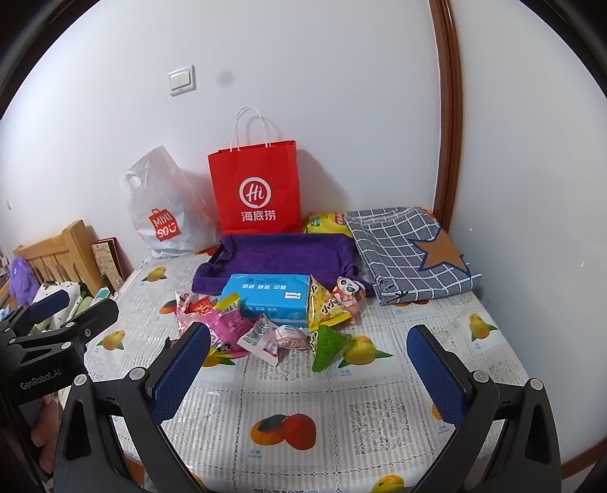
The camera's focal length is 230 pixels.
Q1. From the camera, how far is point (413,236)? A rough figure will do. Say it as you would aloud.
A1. fifty-nine centimetres

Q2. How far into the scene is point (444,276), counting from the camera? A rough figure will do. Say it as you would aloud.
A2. forty-five centimetres

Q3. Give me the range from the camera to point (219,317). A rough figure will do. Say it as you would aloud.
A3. thirty-three centimetres

